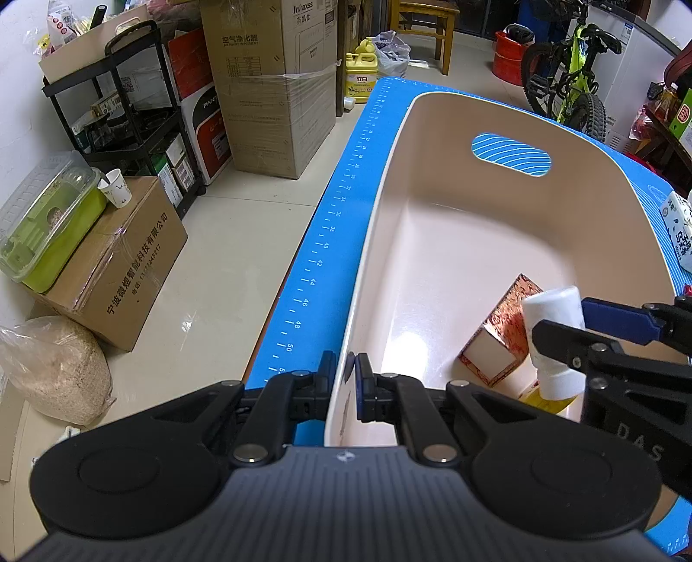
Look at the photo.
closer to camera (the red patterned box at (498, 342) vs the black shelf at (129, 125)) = The red patterned box
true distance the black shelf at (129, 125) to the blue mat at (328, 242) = 71.0 centimeters
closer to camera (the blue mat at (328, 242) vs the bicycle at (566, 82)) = The blue mat
